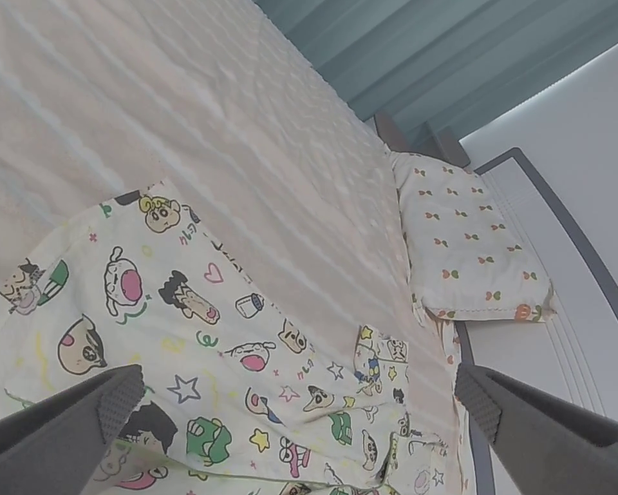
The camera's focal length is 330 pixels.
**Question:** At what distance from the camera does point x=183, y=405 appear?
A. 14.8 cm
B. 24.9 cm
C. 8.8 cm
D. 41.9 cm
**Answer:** B

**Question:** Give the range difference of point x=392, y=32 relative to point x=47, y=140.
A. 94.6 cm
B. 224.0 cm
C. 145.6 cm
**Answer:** A

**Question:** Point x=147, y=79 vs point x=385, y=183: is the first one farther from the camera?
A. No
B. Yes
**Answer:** A

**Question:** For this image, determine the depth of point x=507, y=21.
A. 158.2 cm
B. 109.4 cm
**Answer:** B

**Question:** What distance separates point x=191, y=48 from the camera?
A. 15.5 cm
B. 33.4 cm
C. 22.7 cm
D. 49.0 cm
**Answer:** D

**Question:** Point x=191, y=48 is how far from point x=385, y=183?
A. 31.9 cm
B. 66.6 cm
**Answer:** B

